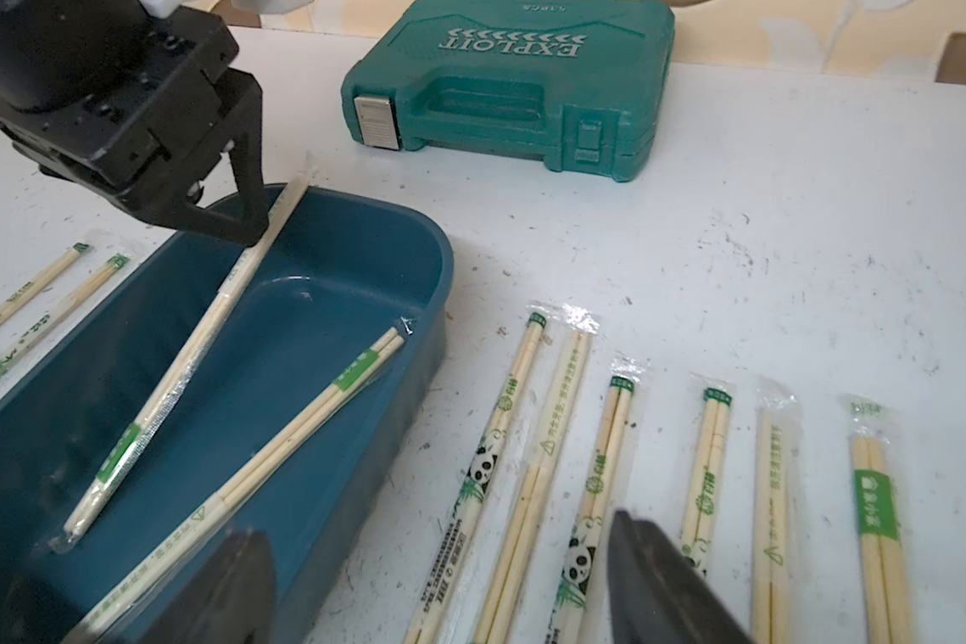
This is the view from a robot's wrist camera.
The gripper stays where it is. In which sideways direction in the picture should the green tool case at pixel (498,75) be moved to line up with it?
left

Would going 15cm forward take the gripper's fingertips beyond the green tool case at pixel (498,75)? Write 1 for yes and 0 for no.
0

